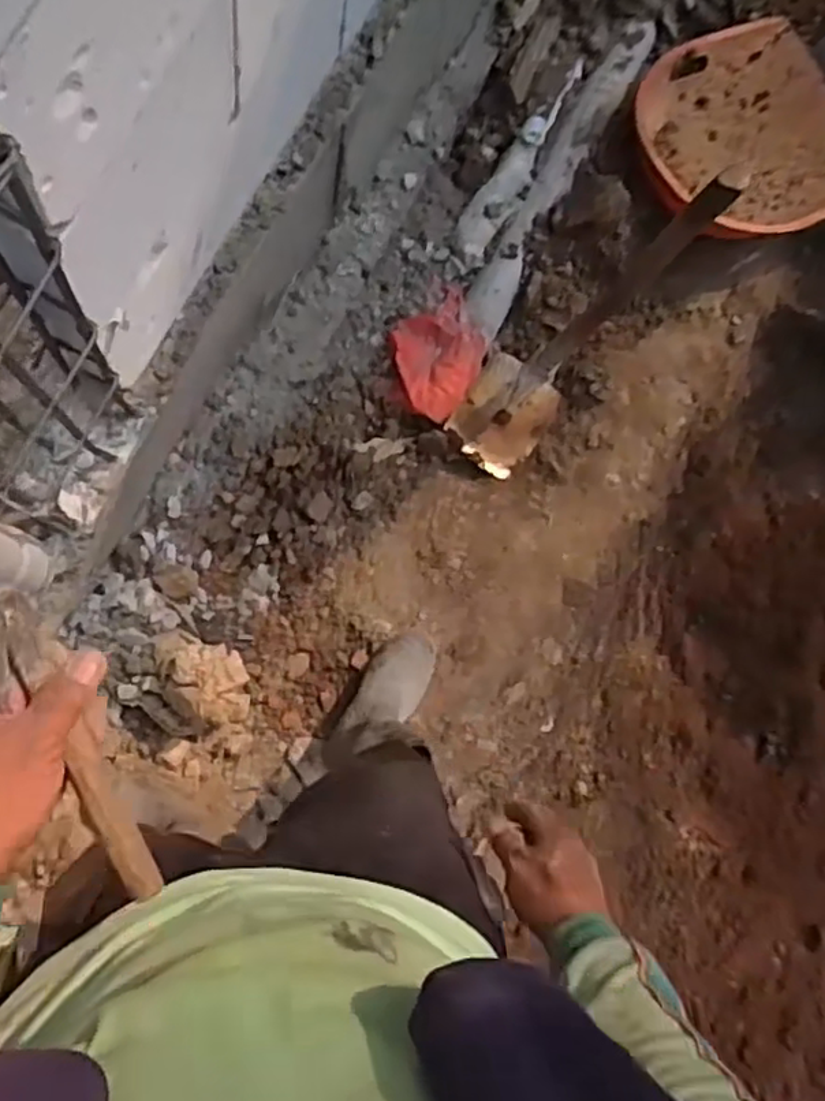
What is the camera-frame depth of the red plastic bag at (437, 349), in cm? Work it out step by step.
Edges: (398, 320), (451, 416)
Real size across the view ≈ 20.5 cm
Size in pixels = √((451 - 398)² + (416 - 320)²) = 110 px
Focal length ≈ 810 px
Distance from the camera = focal length · real size / size in pixels = 810 · 20.5 / 110 = 151.0 cm
